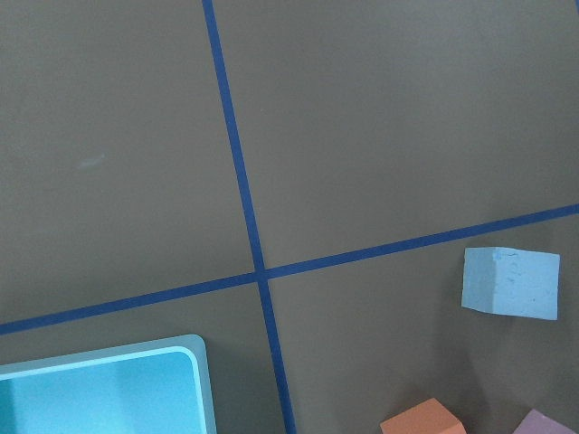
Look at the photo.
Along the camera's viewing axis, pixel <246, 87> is 430 mm out.
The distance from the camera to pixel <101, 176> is 414 mm.
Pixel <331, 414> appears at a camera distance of 414 mm.
